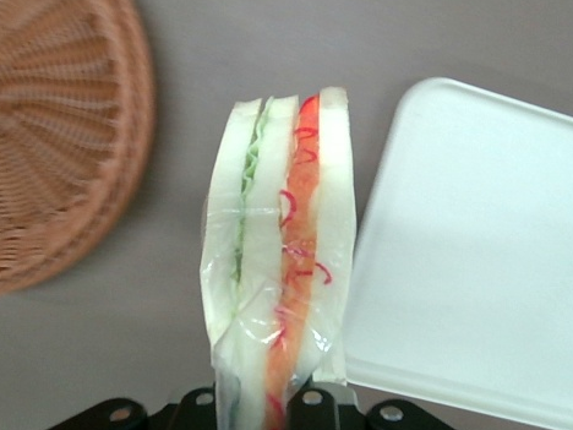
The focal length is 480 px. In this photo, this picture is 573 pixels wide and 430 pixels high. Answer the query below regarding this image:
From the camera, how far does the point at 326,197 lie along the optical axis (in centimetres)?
14.1

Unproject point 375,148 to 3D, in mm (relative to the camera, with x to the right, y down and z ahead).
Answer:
(72, -54, 381)

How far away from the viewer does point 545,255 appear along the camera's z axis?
39.8cm

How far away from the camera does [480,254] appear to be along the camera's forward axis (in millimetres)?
398

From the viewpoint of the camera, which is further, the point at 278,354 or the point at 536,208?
the point at 536,208

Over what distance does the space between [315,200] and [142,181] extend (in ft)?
0.90

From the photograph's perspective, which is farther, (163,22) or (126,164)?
(163,22)

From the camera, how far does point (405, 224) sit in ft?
1.29

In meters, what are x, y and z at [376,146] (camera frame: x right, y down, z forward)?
(0.073, -0.056, 0.381)

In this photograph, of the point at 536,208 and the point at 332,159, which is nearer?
the point at 332,159

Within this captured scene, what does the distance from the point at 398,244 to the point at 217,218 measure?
0.28 m

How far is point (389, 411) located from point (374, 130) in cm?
29.7

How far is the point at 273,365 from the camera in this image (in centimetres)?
12.5

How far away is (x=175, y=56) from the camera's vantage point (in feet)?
1.20

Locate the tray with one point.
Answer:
(525, 264)

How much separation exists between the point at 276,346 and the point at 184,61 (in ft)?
0.96

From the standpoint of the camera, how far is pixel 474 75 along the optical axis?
36.9 centimetres

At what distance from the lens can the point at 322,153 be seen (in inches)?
5.80

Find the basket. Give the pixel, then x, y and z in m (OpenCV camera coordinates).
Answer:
[12, 105], at (-0.204, -0.081, 0.361)
